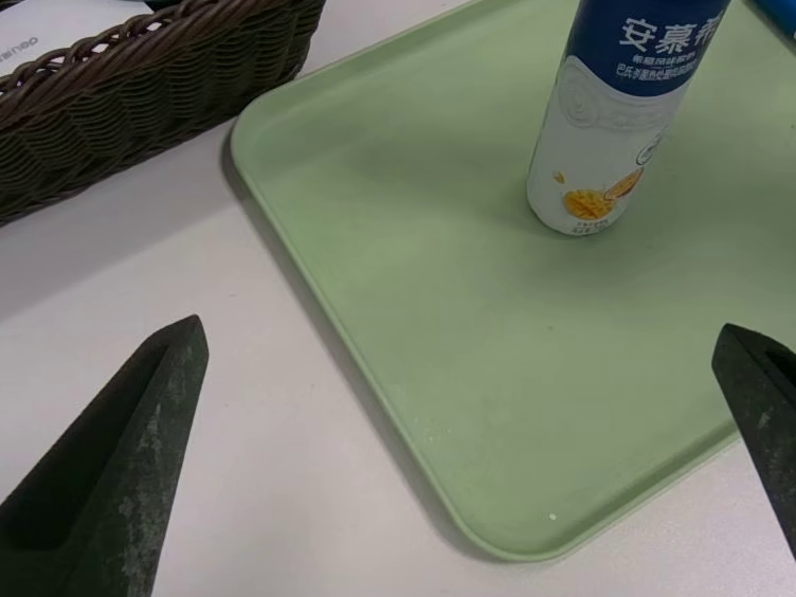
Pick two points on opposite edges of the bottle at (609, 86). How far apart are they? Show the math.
Actual size ~ 4.6 cm
Edges: (561, 64), (672, 115)
Apparent size = sqrt((672 - 561)**2 + (115 - 64)**2) = 122 px
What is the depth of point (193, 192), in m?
0.352
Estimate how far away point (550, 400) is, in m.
0.310
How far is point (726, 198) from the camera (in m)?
0.349
